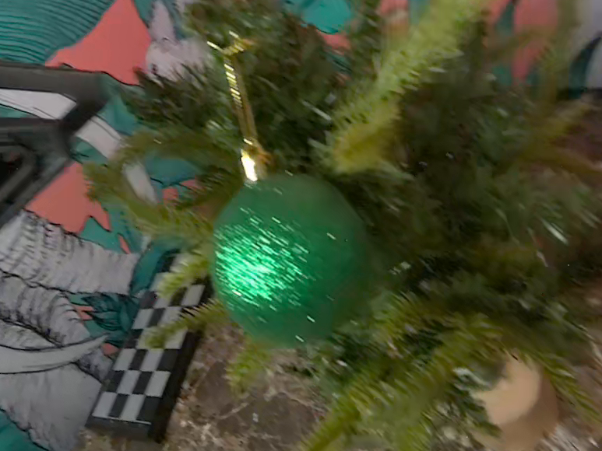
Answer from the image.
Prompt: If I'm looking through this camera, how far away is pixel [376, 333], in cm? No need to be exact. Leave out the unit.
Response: 24

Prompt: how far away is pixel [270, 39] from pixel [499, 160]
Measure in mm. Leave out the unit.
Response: 121

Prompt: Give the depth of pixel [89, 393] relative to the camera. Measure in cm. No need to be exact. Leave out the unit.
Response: 83

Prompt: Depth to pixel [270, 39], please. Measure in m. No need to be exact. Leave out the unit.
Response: 0.23

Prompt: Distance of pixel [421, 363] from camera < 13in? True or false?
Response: True.

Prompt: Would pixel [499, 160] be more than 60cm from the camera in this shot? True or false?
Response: False.

